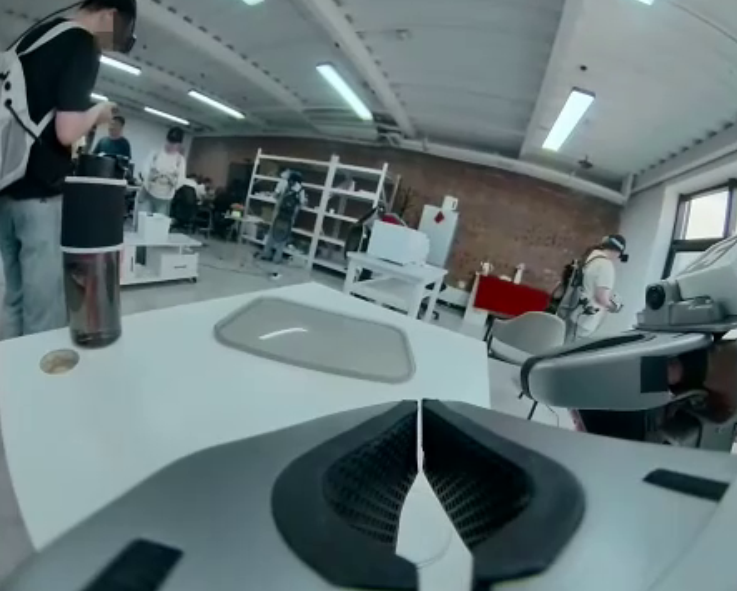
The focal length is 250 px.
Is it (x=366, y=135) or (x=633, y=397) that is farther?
(x=366, y=135)

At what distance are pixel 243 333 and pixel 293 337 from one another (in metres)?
0.089

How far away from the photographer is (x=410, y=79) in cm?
241.9

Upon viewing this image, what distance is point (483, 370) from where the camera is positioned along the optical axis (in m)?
0.520

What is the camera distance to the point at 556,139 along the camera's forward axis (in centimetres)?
193.4

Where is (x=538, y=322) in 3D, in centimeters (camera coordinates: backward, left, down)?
(-125.5, -97.6, 17.4)

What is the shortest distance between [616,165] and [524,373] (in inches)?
172.05

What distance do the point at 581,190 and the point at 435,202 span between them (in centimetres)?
242.7

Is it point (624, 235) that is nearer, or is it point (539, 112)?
point (539, 112)

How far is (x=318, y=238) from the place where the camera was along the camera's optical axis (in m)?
4.362

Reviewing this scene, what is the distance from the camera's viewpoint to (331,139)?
15.269ft

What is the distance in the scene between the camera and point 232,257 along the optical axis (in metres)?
3.923

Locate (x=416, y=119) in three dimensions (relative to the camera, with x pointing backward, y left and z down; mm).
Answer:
(-3405, -669, -2811)

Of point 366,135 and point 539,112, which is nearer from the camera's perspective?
point 539,112

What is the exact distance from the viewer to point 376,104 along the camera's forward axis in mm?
3222

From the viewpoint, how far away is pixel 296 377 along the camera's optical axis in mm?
376

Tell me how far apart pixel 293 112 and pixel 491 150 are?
151.13 inches

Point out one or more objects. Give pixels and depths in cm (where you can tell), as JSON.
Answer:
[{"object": "dish", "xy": [313, 340], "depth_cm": 48.6}, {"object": "cup", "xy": [93, 262]}]
